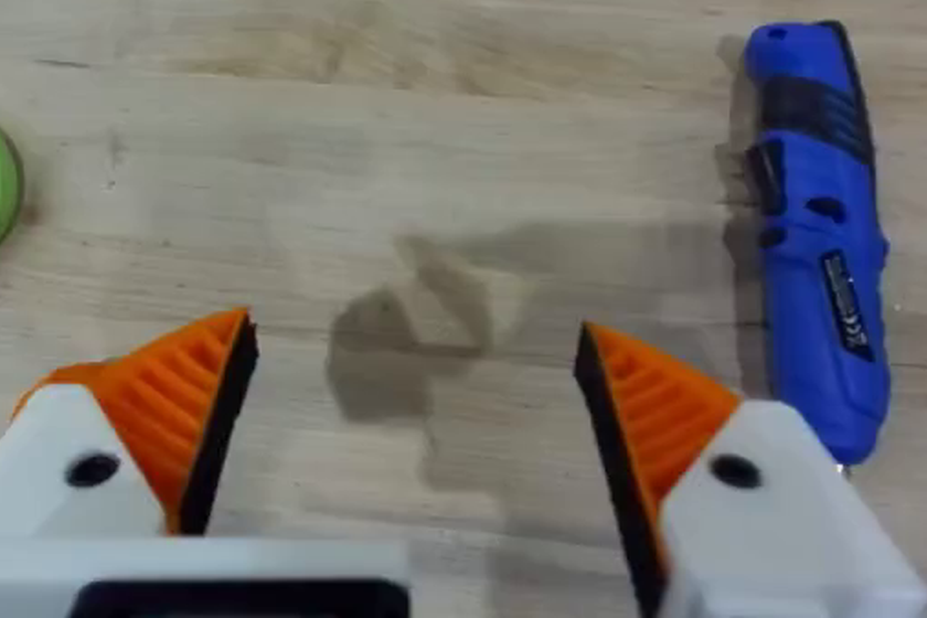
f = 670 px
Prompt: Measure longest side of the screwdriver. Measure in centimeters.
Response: 20.2cm.

